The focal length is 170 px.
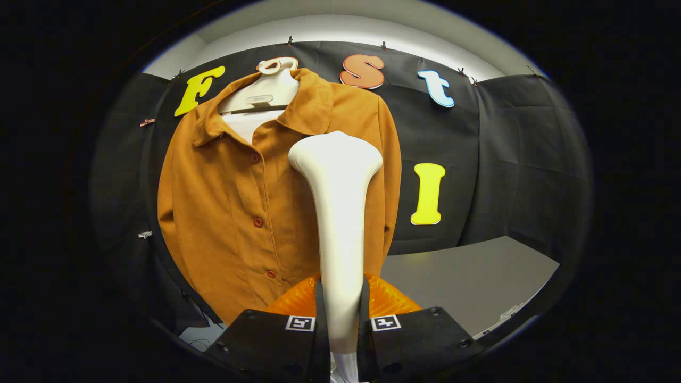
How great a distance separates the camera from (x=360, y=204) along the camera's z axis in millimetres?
131

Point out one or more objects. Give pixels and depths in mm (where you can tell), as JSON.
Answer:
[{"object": "white hanger", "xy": [263, 90]}, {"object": "grey tabletop", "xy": [468, 282], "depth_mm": 236}, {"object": "orange-brown button shirt", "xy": [234, 207], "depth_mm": 209}, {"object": "white garment steamer", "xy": [339, 213], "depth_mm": 122}]

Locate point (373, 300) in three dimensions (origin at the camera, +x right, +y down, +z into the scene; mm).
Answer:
(18, 73, 91)

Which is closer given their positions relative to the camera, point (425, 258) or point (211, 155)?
point (211, 155)

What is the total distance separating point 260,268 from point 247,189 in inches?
5.34

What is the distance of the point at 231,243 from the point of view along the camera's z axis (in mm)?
213

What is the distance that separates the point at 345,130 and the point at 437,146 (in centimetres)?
63.8

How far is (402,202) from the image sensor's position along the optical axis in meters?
0.699

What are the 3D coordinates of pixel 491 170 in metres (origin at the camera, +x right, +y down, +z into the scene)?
(0.769, -0.170, 0.659)

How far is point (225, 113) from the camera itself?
20.5 centimetres

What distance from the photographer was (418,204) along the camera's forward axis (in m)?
0.711

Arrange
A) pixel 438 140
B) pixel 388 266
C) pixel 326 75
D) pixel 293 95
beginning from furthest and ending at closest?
pixel 438 140 > pixel 326 75 > pixel 388 266 > pixel 293 95

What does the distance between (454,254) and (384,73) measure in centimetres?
83.8

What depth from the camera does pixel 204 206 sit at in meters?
0.199

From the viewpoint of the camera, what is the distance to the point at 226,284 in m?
0.214

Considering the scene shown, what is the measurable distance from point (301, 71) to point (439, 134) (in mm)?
687

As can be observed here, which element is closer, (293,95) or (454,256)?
(293,95)

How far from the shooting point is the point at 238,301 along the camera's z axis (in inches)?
8.53
